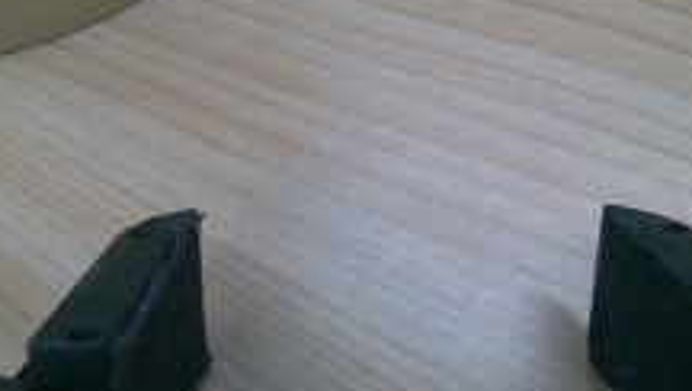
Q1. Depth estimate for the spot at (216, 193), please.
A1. Roughly 121 mm

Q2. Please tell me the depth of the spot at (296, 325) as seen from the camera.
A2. Roughly 109 mm

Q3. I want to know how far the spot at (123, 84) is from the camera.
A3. Roughly 134 mm

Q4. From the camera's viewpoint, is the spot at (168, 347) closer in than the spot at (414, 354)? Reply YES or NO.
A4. YES

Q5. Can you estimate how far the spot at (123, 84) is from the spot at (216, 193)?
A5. Roughly 32 mm

